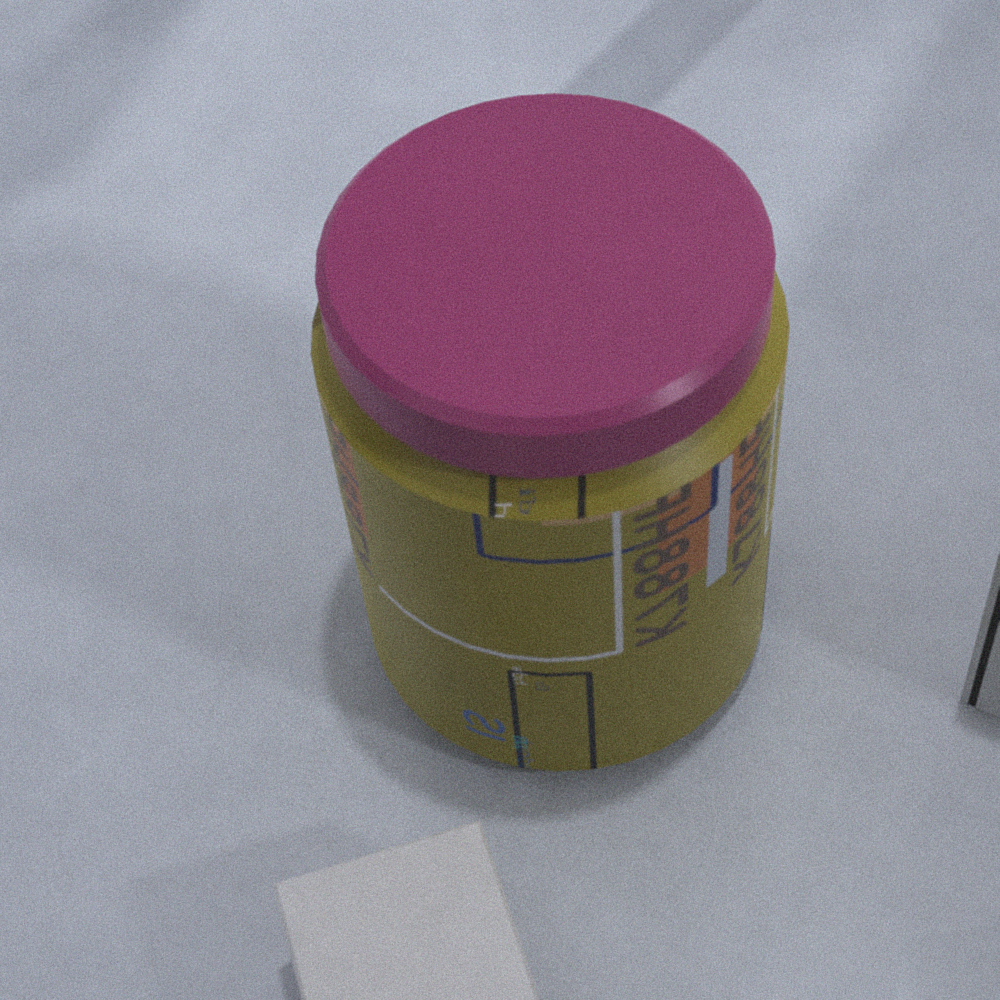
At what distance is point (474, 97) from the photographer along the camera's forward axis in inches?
19.54

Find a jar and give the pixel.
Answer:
(555,422)

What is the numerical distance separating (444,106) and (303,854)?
21.1 centimetres

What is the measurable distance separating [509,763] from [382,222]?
0.116 metres

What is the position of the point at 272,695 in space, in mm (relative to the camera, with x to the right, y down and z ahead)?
(-47, 40, 396)

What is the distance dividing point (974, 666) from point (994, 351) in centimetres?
9.5

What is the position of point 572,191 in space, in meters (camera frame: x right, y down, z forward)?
(0.012, -0.051, 0.319)

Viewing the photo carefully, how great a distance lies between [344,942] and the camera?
1.079ft

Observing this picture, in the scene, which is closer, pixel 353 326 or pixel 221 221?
pixel 353 326

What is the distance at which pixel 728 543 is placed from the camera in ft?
1.093

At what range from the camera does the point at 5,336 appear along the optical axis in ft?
1.504

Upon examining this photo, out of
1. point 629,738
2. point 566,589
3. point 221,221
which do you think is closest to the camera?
point 566,589

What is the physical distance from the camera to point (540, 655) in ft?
1.114

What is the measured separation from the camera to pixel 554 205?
1.043ft

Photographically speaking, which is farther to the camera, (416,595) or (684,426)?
(416,595)

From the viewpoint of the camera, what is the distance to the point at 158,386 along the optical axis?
44.6 cm

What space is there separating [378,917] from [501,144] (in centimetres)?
13.5

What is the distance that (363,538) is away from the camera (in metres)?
0.344
